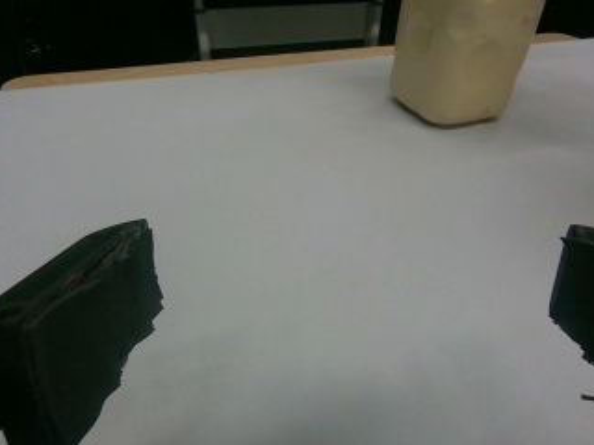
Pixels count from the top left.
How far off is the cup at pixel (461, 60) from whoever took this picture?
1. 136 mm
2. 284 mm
2
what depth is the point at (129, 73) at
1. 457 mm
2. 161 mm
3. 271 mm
1
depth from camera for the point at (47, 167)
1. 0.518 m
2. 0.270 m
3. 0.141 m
2
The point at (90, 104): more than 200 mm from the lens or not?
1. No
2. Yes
2
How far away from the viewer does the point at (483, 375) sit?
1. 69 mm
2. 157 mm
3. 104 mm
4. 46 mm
2
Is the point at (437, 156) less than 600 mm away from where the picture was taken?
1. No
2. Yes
2
